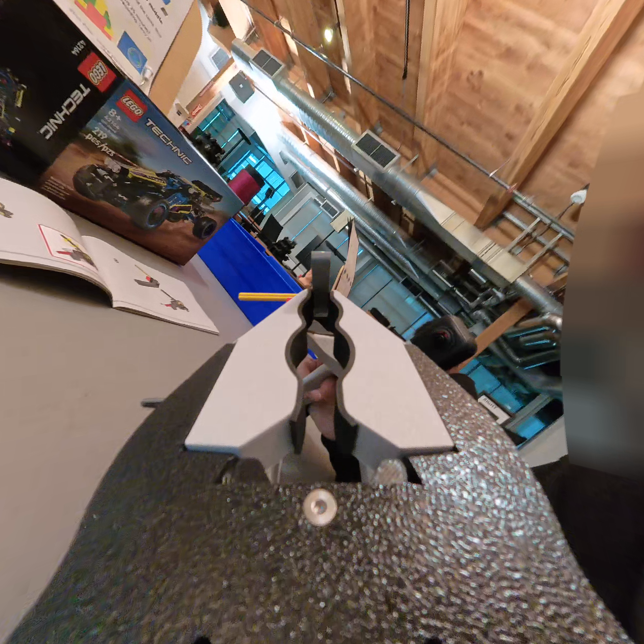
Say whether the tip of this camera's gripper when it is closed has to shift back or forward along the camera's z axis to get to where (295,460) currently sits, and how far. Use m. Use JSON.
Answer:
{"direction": "forward", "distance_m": 0.130}

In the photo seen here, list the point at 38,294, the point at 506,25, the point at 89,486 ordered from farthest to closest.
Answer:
the point at 506,25 → the point at 38,294 → the point at 89,486

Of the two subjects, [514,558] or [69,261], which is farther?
[69,261]

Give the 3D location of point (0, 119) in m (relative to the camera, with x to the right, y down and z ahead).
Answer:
(-0.263, -0.165, 0.221)

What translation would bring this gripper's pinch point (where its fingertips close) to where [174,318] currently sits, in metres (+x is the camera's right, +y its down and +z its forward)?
(-0.162, 0.011, 0.144)

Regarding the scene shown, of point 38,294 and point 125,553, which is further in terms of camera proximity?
point 38,294

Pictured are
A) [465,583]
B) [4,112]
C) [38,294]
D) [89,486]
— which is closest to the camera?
[465,583]

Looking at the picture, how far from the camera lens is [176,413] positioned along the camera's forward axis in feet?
0.235

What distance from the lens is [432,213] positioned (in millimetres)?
3681

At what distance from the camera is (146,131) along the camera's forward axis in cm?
28.2

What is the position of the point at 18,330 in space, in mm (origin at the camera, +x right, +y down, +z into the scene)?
(-172, 5, 153)

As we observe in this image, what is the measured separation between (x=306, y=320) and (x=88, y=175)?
32.0cm

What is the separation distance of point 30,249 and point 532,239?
4631 mm

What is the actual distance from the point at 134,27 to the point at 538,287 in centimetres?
410.5

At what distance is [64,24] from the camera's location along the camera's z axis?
0.208 m

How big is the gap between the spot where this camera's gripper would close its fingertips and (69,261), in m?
0.190

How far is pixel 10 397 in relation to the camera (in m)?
0.127

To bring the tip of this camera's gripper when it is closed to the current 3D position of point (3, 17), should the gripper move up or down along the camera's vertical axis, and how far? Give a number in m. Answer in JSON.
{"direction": "up", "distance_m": 0.201}

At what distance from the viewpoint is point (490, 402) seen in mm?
1728

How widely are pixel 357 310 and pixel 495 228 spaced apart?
4764 mm

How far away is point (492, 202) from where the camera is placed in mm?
3297

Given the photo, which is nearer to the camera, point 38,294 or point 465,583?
point 465,583

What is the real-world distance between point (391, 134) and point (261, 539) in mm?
5529

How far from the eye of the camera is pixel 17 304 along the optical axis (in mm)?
165

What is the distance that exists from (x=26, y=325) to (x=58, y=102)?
0.691 feet

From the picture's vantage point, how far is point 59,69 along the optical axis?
8.70 inches

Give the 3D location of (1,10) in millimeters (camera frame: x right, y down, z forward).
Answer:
(-225, -218, 189)
